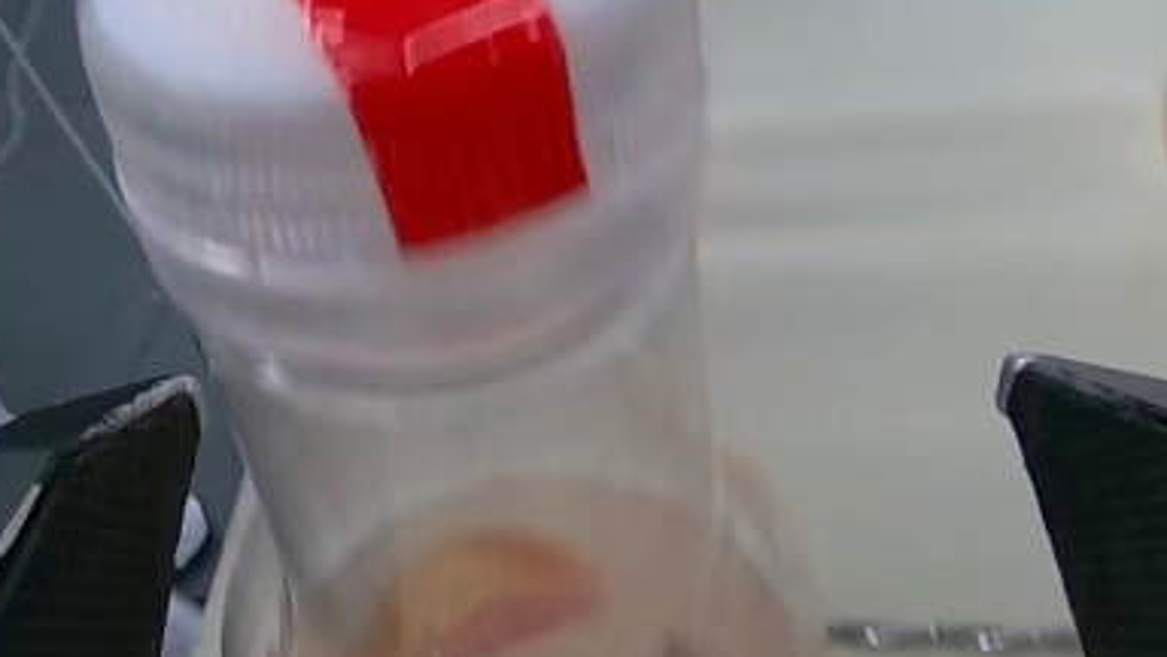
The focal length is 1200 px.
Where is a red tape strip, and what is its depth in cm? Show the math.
Location: (448, 59)
Opposite edges: (353, 109), (550, 21)
Size in the image = √((550 − 353)² + (109 − 21)²) = 216 px
Physical size ≈ 1.1 cm
Distance = focal length × physical size ÷ size in the image = 1200 × 1.1 ÷ 216 = 6.1 cm
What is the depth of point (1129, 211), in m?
0.322
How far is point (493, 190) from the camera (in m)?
0.060
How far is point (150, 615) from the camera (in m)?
0.090
